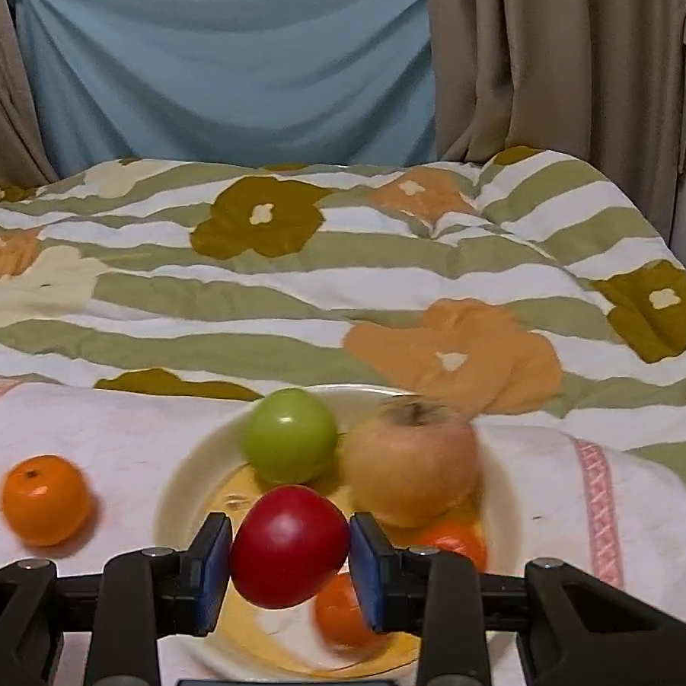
[request] Does the red fruit at (289, 547) measure wider than 70mm across?
[reply] no
[request] I'm trying to figure out if the yellow apple at (410, 460) or the green apple at (289, 435) is closer to the camera. Which? Reply in plain English.
[reply] In the depth comparison of the yellow apple at (410, 460) and the green apple at (289, 435), the closer one is the yellow apple.
